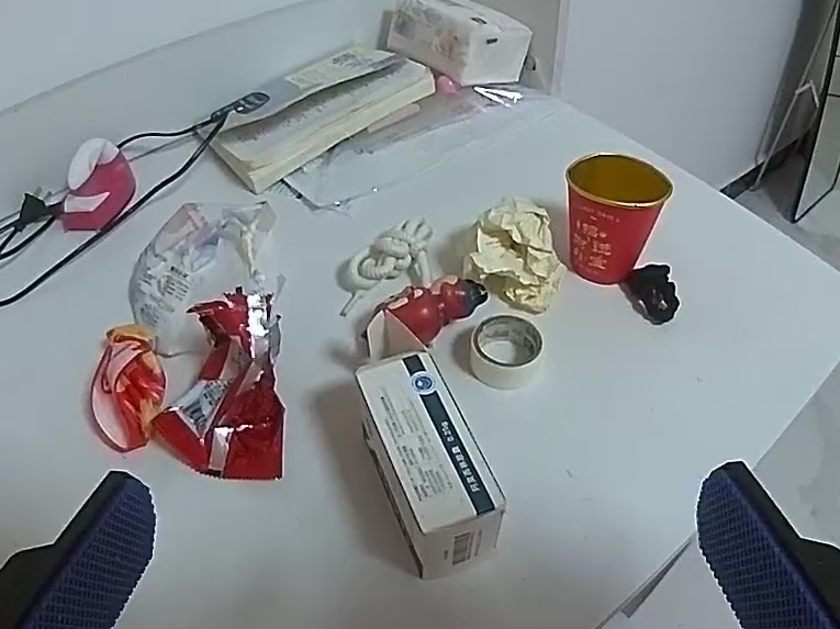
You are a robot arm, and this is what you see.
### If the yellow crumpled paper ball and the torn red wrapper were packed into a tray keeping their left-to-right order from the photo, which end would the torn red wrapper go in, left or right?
left

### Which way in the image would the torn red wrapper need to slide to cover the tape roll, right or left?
right

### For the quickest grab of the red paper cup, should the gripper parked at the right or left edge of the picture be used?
right

